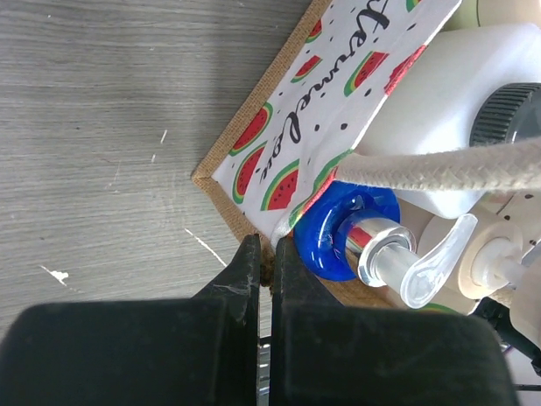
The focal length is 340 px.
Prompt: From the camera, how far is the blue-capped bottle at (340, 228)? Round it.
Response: roughly 6 inches

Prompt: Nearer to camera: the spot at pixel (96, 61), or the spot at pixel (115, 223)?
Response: the spot at pixel (96, 61)

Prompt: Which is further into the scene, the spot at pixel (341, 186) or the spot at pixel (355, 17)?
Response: the spot at pixel (355, 17)

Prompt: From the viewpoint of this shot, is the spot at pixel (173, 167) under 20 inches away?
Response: yes

